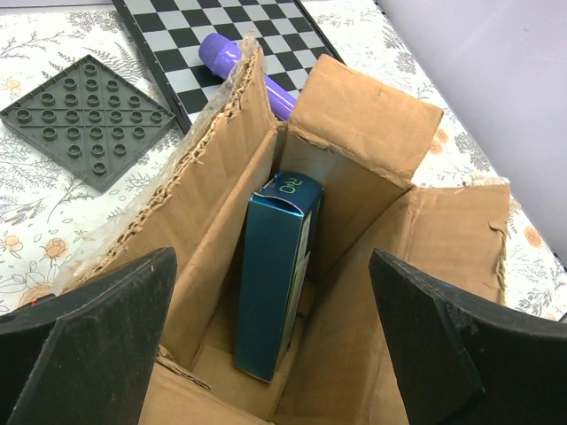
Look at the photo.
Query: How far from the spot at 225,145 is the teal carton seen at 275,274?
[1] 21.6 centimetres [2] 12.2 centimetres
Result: 2
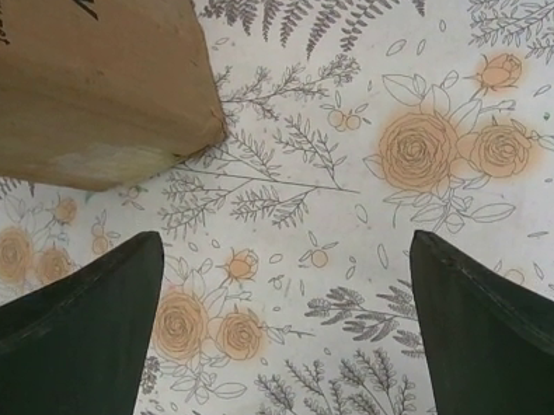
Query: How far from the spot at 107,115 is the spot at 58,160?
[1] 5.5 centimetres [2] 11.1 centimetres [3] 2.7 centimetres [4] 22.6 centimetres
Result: 1
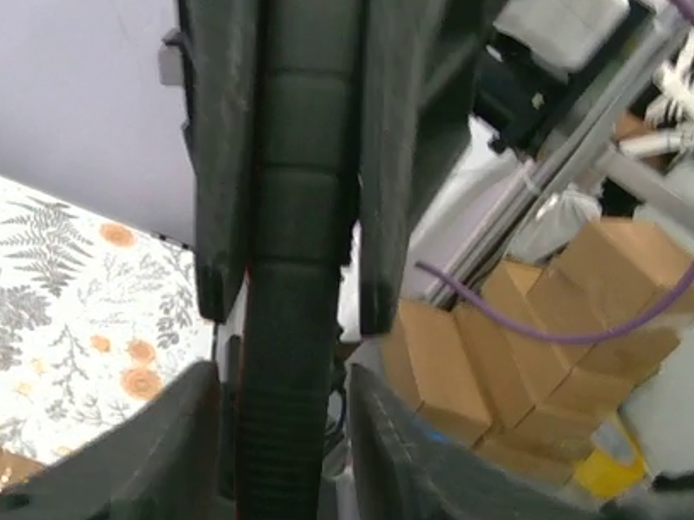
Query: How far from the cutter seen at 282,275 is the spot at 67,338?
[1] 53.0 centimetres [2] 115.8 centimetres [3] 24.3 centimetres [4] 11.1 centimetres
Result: 1
